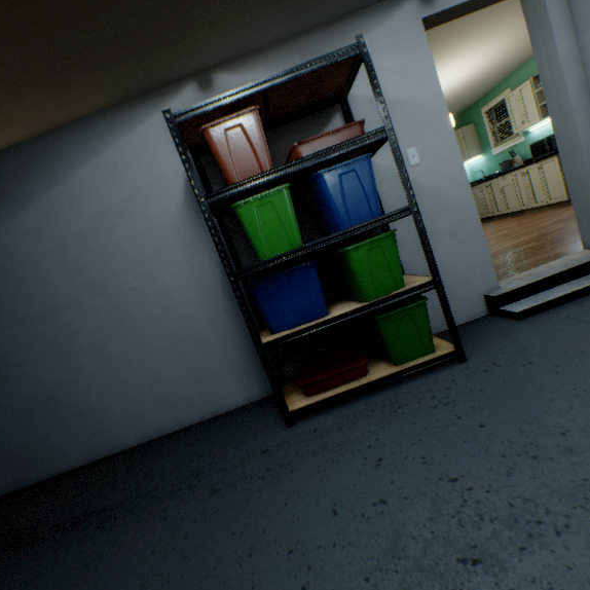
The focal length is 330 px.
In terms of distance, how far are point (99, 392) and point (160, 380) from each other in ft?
1.65

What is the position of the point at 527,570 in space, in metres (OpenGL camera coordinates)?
(0.62, -0.73, -0.88)

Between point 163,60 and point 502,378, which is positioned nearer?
point 502,378

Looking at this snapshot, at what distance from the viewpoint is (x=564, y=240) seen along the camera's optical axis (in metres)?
3.47

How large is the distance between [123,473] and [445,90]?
6.92m

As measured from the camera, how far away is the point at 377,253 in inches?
79.9

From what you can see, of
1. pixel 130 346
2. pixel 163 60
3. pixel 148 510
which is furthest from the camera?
pixel 130 346

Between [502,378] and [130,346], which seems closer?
[502,378]

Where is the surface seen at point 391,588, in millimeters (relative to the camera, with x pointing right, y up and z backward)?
(278, -853, -949)

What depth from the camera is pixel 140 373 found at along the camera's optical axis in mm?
2590

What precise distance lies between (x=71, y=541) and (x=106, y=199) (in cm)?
218

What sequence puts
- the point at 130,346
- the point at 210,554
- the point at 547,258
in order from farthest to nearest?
the point at 547,258
the point at 130,346
the point at 210,554

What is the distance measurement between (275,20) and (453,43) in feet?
9.83

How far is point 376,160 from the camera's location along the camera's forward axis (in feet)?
8.35

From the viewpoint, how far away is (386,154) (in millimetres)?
2545

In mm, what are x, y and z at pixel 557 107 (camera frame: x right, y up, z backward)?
(2071, 1480, -2698)

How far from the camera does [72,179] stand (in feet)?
7.93

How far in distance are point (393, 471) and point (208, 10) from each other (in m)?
2.59

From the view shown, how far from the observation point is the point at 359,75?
97.5 inches

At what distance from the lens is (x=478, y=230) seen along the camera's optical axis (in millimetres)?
2646

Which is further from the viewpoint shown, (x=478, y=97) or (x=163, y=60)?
(x=478, y=97)

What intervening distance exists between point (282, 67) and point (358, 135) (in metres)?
0.95

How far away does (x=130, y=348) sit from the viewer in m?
2.57
